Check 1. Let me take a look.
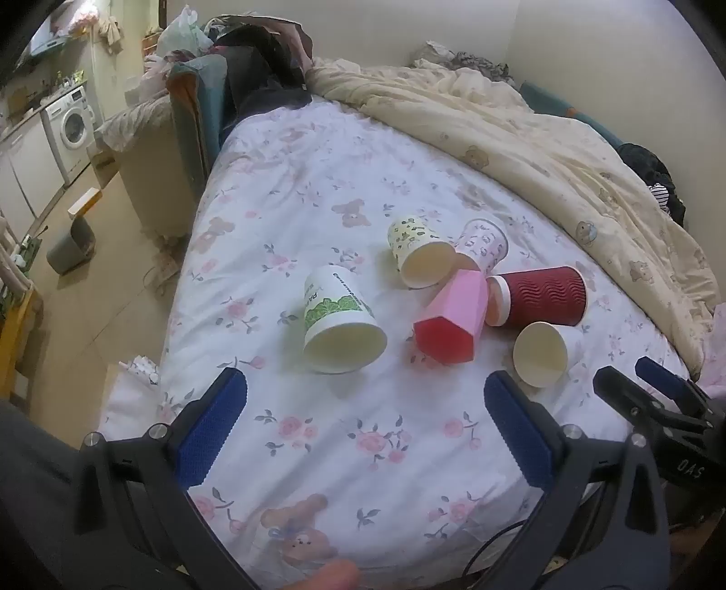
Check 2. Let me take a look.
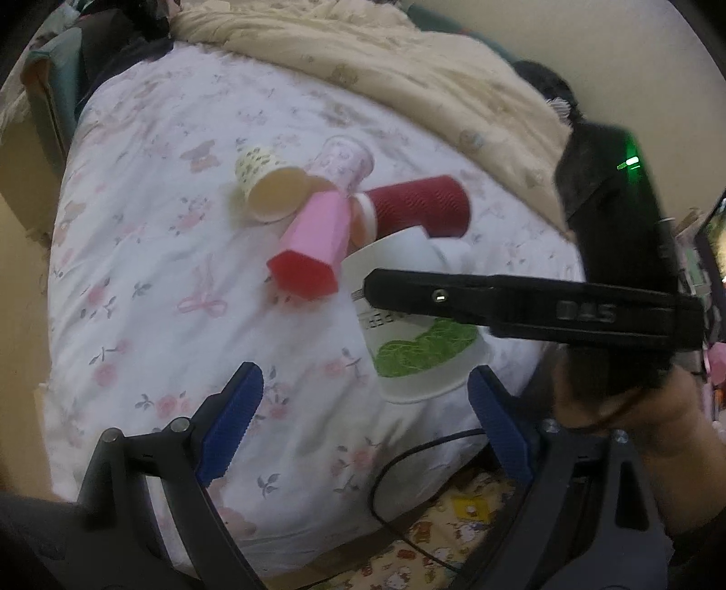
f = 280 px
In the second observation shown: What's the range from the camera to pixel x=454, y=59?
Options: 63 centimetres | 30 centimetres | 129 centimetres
63 centimetres
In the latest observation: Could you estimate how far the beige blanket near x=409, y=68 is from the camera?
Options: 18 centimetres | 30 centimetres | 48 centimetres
48 centimetres
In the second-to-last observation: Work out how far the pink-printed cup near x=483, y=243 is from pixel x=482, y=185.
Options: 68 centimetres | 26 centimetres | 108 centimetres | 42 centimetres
26 centimetres
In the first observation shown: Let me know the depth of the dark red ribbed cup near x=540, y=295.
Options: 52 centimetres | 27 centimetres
27 centimetres
